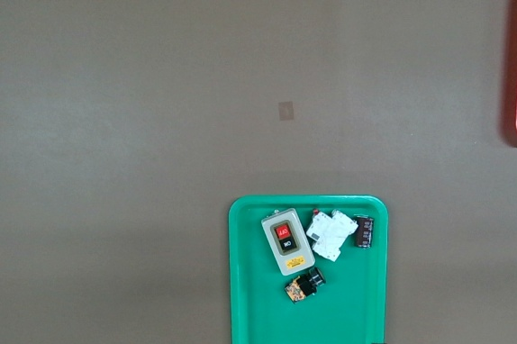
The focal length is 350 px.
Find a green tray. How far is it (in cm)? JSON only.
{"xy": [315, 339], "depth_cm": 63.3}
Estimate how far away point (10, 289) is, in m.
0.612
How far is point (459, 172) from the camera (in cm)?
59.7
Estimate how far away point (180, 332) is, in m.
0.629
